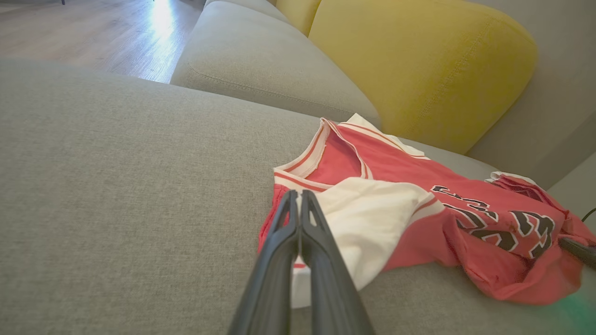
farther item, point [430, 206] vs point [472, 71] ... point [472, 71]
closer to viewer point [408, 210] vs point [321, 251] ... point [321, 251]
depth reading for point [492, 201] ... 26 cm
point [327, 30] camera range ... 117 cm
